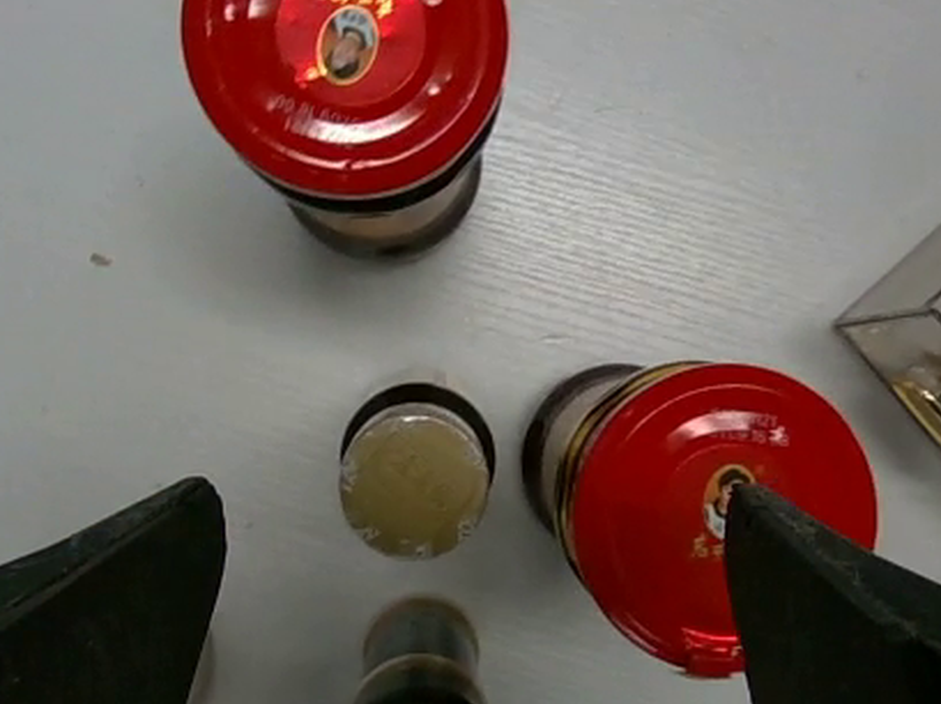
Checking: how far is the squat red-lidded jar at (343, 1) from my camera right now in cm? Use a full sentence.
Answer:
As far as I can tell, the squat red-lidded jar at (343, 1) is 18.0 centimeters from the camera.
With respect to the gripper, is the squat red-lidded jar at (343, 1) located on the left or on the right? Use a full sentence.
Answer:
Measured against the claw, the squat red-lidded jar at (343, 1) lies left.
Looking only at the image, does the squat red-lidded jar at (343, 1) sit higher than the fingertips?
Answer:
Yes.
